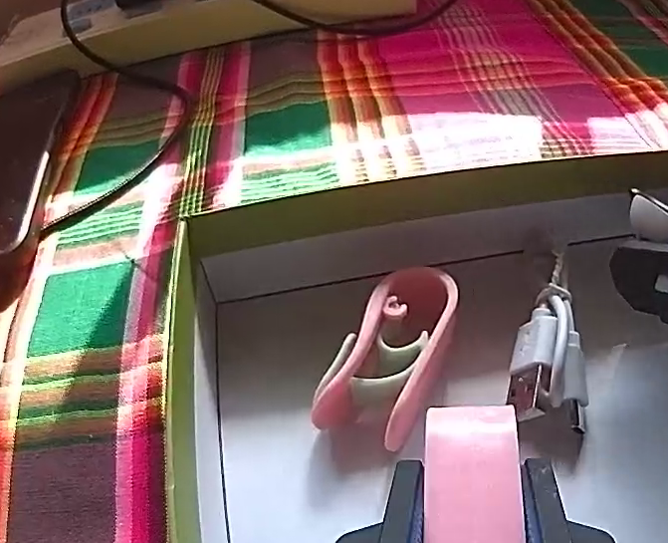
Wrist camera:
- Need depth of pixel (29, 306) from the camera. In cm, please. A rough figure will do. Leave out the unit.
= 20
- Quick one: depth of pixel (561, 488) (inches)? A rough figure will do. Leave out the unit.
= 5
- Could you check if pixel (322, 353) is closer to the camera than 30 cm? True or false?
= True.
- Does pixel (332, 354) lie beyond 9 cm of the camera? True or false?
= True.
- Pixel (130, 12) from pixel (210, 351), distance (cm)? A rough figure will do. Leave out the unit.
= 24
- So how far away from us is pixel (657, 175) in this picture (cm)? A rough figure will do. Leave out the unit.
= 17
